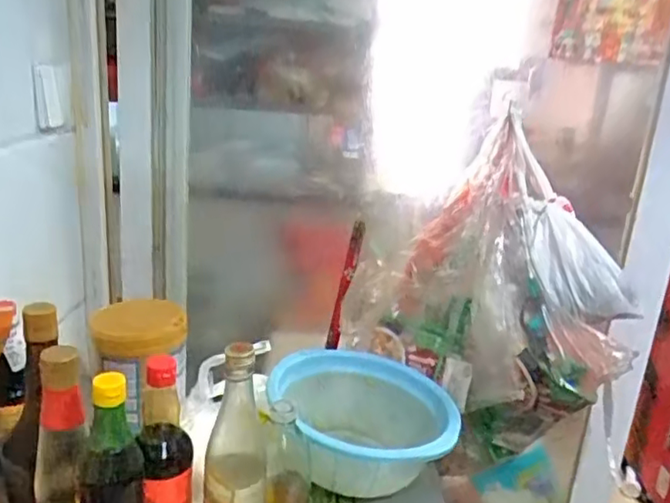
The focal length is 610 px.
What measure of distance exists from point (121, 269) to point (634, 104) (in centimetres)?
178.2

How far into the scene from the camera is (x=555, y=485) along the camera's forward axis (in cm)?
122.1

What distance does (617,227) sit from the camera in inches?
92.05

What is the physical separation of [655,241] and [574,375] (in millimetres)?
319

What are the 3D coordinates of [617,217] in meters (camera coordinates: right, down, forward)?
(1.088, -0.129, 2.363)

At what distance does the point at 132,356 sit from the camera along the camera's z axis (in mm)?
805

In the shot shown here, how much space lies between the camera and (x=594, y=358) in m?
0.813

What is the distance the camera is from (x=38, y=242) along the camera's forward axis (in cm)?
98.1

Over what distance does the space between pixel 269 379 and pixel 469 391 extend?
293mm

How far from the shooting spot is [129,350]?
802 millimetres

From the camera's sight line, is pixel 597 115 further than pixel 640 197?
Yes

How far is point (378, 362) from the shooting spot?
94.6cm

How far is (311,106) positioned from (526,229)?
1.566 meters

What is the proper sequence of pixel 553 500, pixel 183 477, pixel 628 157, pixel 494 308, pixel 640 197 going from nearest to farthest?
pixel 183 477 → pixel 494 308 → pixel 640 197 → pixel 553 500 → pixel 628 157

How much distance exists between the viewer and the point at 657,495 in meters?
2.075

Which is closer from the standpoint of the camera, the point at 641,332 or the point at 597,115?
the point at 641,332

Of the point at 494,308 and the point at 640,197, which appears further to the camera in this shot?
the point at 640,197

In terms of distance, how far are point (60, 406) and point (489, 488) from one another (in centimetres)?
91.5

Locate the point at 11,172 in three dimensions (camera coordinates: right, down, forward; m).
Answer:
(-0.423, -0.103, 0.803)

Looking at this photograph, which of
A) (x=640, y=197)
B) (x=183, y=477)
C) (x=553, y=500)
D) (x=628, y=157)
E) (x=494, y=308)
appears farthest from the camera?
(x=628, y=157)

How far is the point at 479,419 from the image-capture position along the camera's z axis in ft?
2.952

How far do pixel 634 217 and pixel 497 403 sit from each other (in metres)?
0.386

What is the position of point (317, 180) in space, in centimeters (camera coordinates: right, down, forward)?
(-8.4, -33.7, 290.7)
